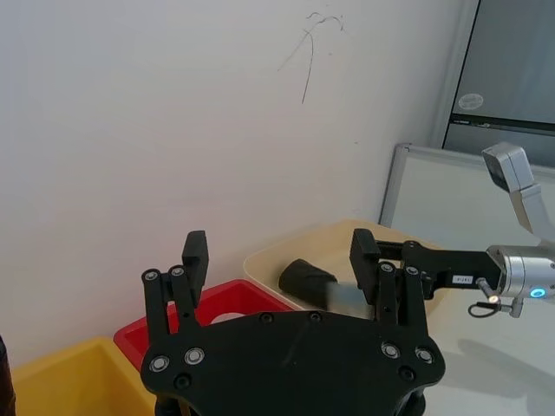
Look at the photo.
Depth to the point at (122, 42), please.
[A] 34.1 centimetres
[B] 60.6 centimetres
A
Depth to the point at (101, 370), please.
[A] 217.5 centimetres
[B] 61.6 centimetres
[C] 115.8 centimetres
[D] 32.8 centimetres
D
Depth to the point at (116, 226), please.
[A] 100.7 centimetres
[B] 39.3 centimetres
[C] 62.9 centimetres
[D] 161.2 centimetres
B
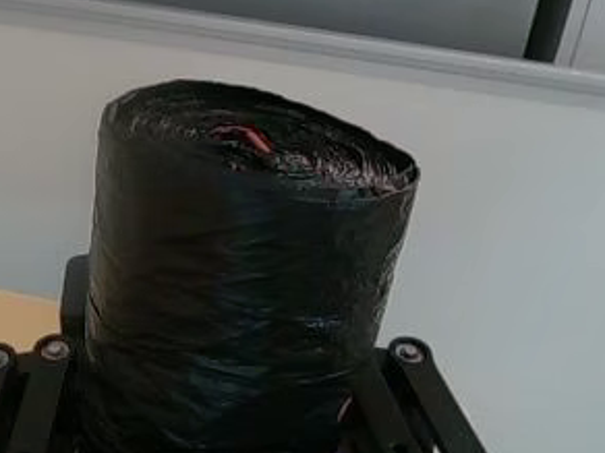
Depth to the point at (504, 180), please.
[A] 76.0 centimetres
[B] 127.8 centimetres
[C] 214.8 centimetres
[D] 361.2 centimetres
A
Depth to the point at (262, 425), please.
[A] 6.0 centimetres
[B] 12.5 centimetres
B
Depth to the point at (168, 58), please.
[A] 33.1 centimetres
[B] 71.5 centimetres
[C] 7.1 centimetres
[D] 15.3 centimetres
B
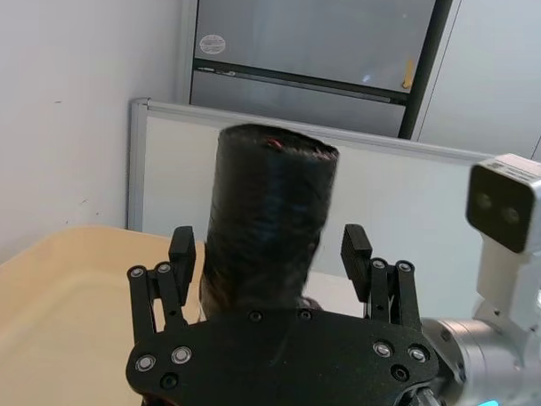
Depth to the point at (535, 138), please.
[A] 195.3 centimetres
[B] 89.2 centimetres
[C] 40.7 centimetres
B
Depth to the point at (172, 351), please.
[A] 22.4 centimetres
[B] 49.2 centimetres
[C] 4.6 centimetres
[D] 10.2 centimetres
D
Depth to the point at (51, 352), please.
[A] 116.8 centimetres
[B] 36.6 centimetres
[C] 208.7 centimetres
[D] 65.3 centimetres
B
